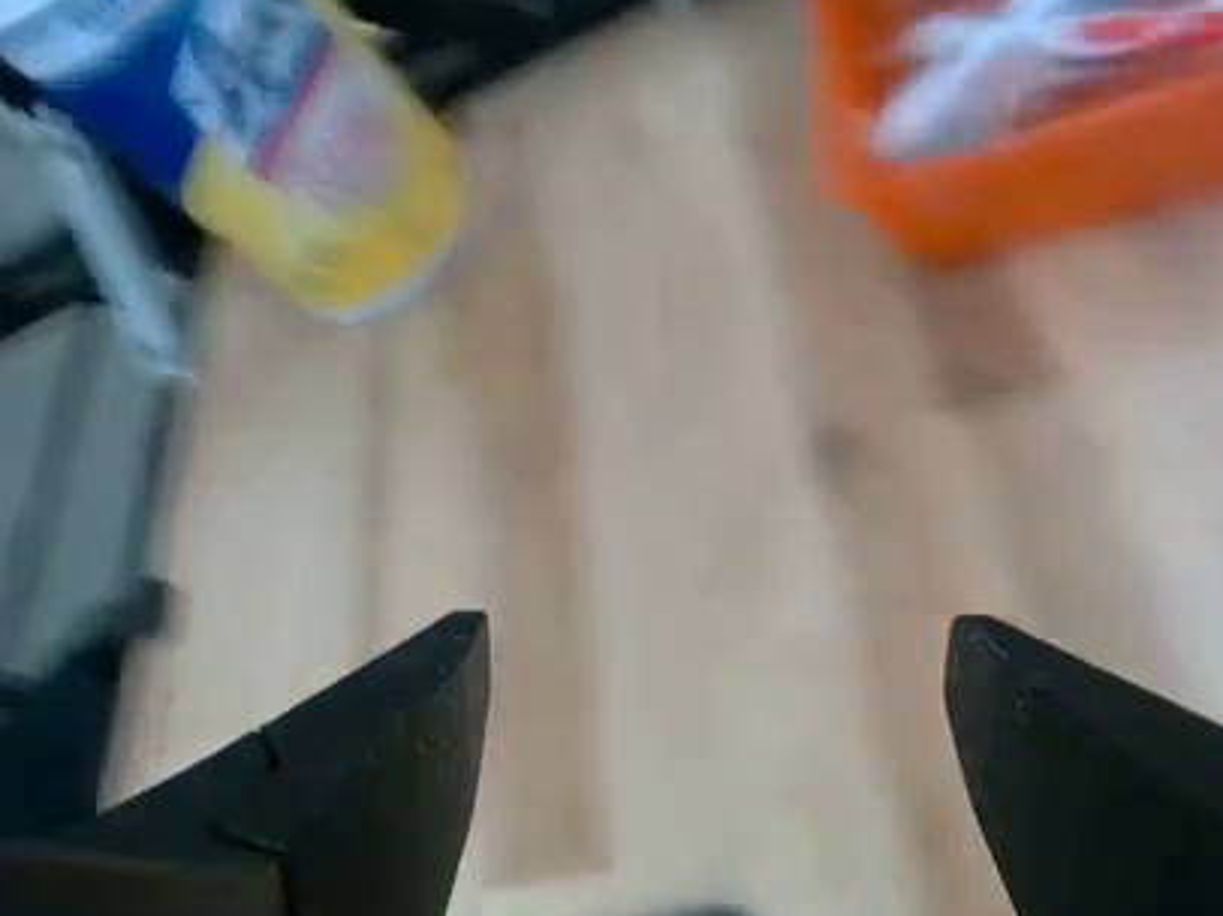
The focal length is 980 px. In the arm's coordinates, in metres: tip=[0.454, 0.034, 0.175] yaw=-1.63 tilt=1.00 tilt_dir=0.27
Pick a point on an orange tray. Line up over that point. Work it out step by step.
Orange tray: at (1212, 131)
Spot straight below the gripper: (990, 899)
Offset right in the image ≈ 0.103 m
Offset up in the image ≈ 0.187 m
Image right, in the arm's axes = (cos(yaw), sin(yaw)) = (cos(-1.63), sin(-1.63)) = (-0.059, -0.998)
Image up, in the arm's axes = (-sin(yaw), cos(yaw)) = (0.998, -0.059)
Move = offset right * image right + offset up * image up = 0.103 * (-0.059, -0.998) + 0.187 * (0.998, -0.059) = (0.181, -0.114) m
Goal = tip + move = (0.454, 0.034) + (0.181, -0.114) = (0.635, -0.080) m
Length of the move = sqrt(0.181^2 + (-0.114)^2) = 0.214 m
Lined up to begin with (within 0.02 m)? 0.214 >= 0.02, so no
